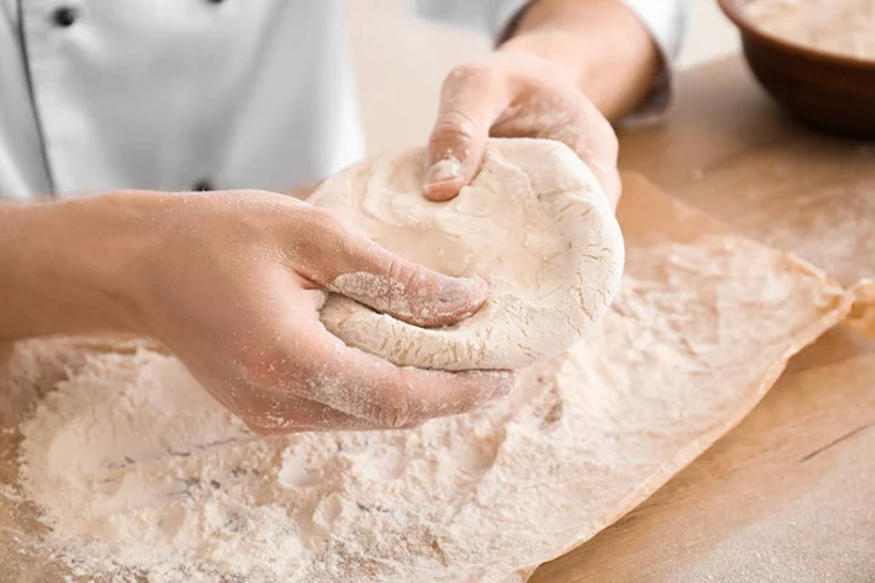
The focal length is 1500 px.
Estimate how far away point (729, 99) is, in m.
0.874
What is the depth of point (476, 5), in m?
0.838
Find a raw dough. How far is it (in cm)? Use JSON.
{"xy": [493, 244], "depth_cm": 60.1}
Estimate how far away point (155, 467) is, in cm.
62.3
